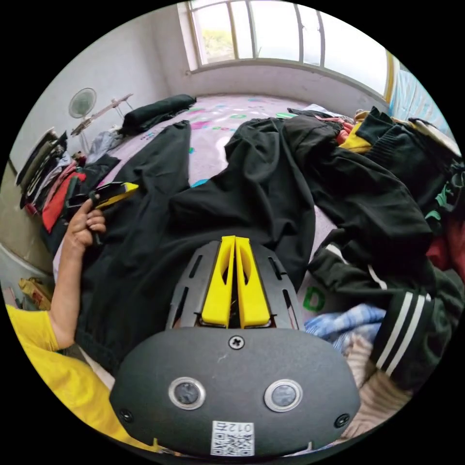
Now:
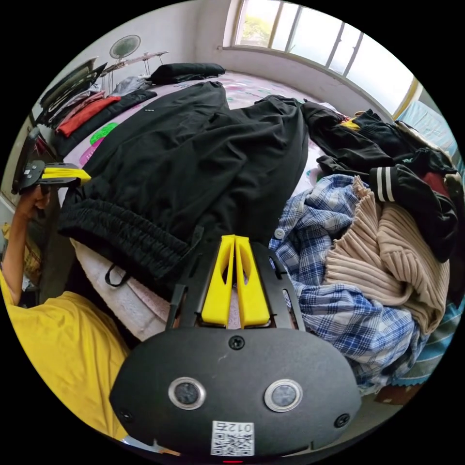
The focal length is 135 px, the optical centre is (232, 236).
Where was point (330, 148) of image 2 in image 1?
[333, 201]
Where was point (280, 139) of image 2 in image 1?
hidden
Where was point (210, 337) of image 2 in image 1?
on the gripper
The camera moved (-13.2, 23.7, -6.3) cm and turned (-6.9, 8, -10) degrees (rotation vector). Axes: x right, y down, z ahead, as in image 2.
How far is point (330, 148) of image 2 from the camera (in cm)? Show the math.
Match in image 1: (333, 201)
Lens distortion: too large to triangulate
Depth ≈ 35.5 cm
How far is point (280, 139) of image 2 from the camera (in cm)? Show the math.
Match in image 1: hidden, so can't triangulate
Depth ≈ 28.2 cm
